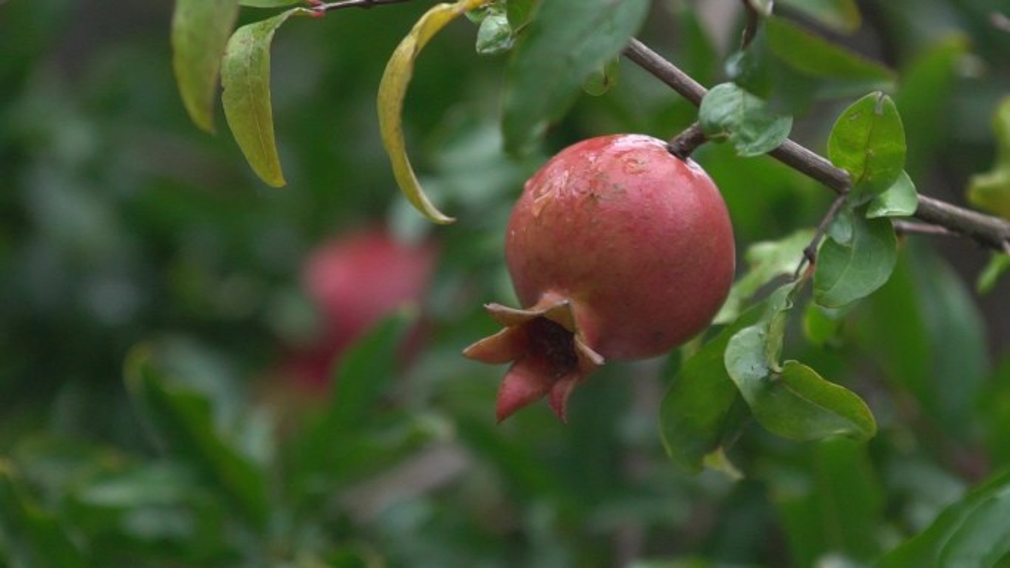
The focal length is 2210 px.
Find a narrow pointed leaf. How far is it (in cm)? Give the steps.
Pixel: (253, 95)
Endpoints: (250, 24), (265, 182)
Apparent span = sqrt((265 - 250)^2 + (182 - 24)^2) = 159 px
Real span: about 4.1 cm
Distance from the camera = focal length * real span / apparent span = 2210 * 4.1 / 159 = 57.0 cm
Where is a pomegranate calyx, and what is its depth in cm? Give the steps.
Pixel: (536, 354)
Endpoints: (517, 309), (563, 421)
Apparent span = sqrt((563 - 517)^2 + (421 - 309)^2) = 121 px
Real span: about 3.0 cm
Distance from the camera = focal length * real span / apparent span = 2210 * 3.0 / 121 = 54.8 cm
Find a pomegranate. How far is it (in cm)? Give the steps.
Pixel: (606, 267)
Endpoints: (496, 412), (691, 161)
Apparent span = sqrt((691 - 496)^2 + (412 - 161)^2) = 318 px
Real span: about 7.9 cm
Distance from the camera = focal length * real span / apparent span = 2210 * 7.9 / 318 = 54.9 cm
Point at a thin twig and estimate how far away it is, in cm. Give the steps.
Pixel: (818, 236)
Endpoints: (795, 279), (843, 194)
Apparent span = sqrt((843 - 795)^2 + (279 - 194)^2) = 98 px
Real span: about 2.6 cm
Distance from the camera = focal length * real span / apparent span = 2210 * 2.6 / 98 = 58.6 cm
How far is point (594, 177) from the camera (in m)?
0.547
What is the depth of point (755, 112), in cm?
53.7
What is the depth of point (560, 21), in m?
0.503
